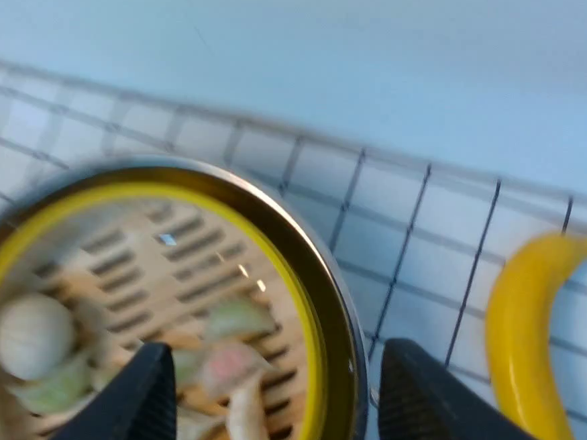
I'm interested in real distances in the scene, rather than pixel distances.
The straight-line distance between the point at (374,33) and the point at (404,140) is twelve centimetres.
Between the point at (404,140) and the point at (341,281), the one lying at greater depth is the point at (404,140).
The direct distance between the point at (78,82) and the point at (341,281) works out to twenty-nine centimetres.
